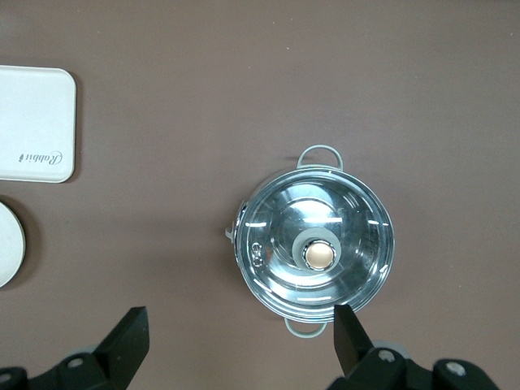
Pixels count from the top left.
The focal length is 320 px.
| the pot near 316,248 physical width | 0.24 m |
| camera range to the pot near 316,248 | 0.43 m |
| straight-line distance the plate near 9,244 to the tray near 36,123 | 0.25 m |
